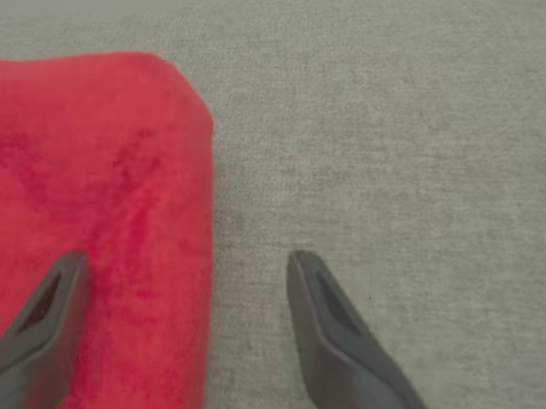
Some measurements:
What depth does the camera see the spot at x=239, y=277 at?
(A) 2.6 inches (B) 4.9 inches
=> B
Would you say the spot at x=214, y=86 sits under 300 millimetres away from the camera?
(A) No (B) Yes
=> B
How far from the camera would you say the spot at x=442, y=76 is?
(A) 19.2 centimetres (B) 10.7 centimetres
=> A
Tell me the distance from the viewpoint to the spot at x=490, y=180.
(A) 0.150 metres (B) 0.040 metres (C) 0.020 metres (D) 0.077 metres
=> A
